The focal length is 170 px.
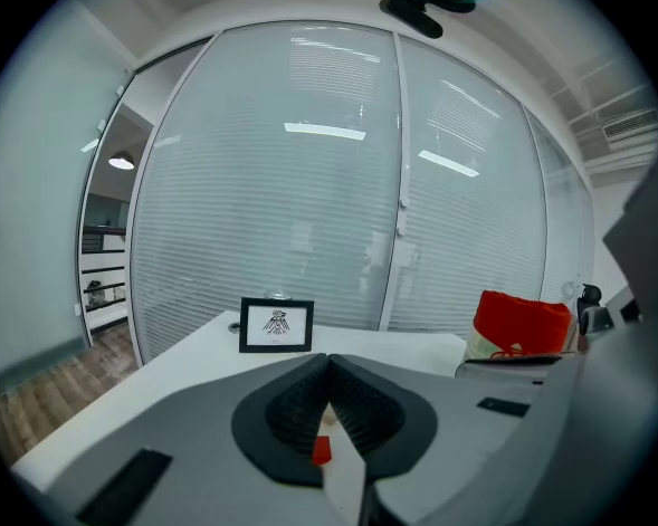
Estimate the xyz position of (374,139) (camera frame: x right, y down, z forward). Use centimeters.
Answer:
(15.9, -42.9, 49.9)

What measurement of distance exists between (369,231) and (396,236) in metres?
0.085

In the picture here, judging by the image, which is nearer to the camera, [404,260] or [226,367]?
[226,367]

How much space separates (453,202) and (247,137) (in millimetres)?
763

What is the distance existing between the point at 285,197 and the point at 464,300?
0.742 metres

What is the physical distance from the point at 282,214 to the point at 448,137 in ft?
2.364

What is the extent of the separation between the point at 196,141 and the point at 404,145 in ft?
2.528

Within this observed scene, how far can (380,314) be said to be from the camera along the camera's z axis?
525 millimetres

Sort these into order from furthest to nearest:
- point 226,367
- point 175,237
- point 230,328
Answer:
point 175,237
point 230,328
point 226,367

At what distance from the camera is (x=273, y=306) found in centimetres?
31.6

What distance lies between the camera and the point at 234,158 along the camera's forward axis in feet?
1.560

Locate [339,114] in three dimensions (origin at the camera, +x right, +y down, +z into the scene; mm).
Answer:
(38, -528, 488)

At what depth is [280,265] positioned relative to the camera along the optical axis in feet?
1.651

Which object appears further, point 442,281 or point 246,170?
point 442,281

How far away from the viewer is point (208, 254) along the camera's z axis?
487mm

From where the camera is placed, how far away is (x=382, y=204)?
0.511 meters

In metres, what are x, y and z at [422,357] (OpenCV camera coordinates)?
(0.226, 0.226, 0.340)

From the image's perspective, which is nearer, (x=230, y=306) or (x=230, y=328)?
(x=230, y=328)

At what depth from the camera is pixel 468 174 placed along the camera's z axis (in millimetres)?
519

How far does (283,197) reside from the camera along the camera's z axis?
19.43 inches

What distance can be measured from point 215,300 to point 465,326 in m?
0.945

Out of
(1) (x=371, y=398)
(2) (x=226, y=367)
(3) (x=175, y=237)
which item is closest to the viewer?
(1) (x=371, y=398)

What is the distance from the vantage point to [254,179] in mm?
485
